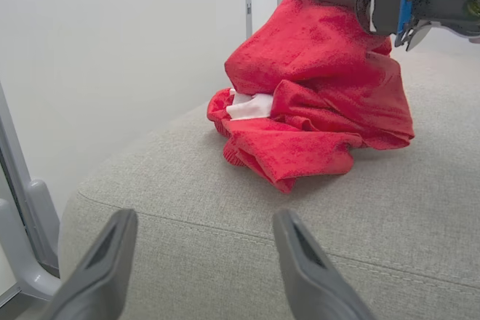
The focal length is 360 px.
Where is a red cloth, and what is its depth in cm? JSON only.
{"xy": [311, 60], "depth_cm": 28.7}
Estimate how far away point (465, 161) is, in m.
0.301
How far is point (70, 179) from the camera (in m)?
0.733
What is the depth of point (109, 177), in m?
0.387
